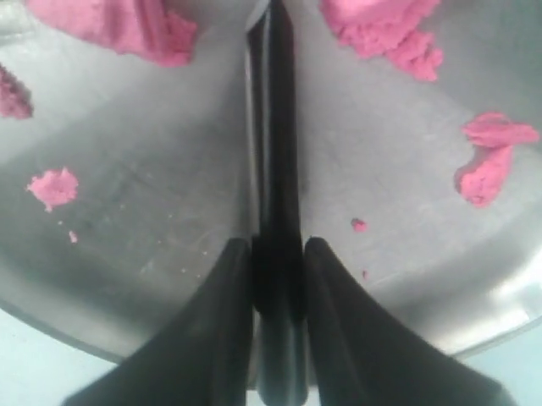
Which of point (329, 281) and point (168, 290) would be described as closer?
point (329, 281)

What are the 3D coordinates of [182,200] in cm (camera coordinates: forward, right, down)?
(13.8, -2.9, 1.0)

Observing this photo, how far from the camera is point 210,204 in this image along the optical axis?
13.9cm

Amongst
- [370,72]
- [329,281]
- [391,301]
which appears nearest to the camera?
[329,281]

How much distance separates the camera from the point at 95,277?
0.146m

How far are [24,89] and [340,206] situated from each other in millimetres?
102

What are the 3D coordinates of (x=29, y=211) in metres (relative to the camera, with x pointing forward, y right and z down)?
(0.137, -0.078, 0.013)

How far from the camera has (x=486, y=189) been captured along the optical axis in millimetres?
138

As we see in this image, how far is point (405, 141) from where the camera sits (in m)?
0.133

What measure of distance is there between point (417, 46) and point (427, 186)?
1.74 inches

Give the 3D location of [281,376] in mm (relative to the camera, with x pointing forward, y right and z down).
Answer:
(110, 2, 54)

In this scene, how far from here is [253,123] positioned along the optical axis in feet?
0.398

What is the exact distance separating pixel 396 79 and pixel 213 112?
0.181 ft

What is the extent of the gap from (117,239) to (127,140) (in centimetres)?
3.5

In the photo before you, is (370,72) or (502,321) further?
(502,321)

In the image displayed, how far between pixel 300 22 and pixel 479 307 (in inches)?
4.69

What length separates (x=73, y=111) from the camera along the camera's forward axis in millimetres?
127

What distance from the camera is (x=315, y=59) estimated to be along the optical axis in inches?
4.88

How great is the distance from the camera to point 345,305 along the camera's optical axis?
0.082 meters

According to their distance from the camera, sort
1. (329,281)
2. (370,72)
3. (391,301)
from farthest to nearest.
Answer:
(391,301) > (370,72) > (329,281)

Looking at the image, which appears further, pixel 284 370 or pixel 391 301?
pixel 391 301

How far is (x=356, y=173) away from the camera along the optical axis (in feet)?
0.448

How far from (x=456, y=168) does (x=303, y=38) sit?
6.4 centimetres
